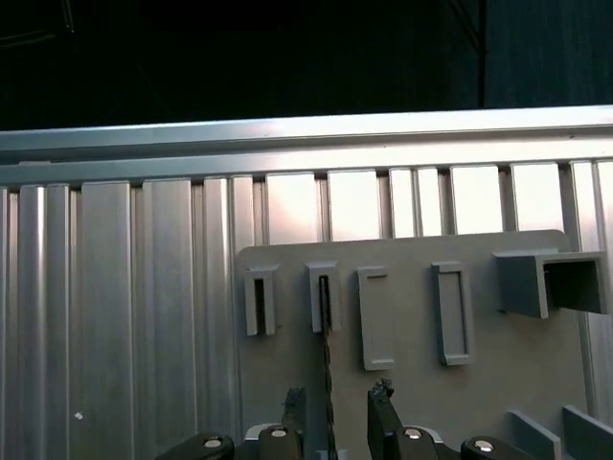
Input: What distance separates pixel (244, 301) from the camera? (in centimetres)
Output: 23.2 cm, roughly.
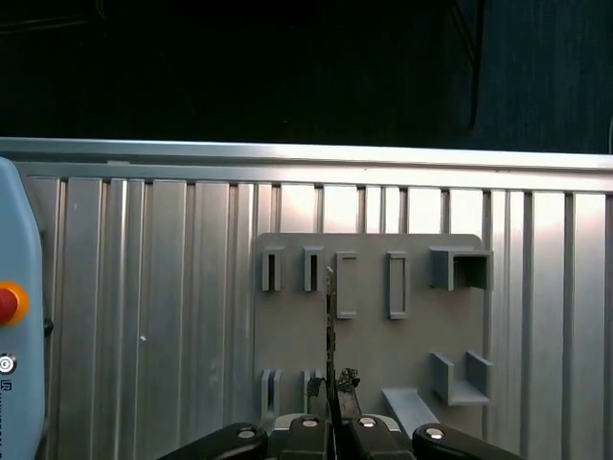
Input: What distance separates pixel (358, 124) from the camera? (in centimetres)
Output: 117.2 cm, roughly.
